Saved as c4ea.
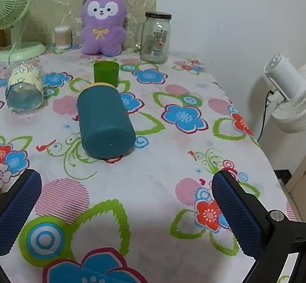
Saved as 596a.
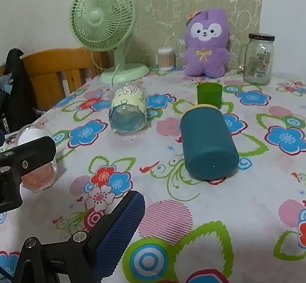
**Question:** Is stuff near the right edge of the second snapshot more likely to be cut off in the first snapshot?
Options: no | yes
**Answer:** no

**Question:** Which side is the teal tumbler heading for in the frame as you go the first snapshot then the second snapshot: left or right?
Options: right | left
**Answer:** right

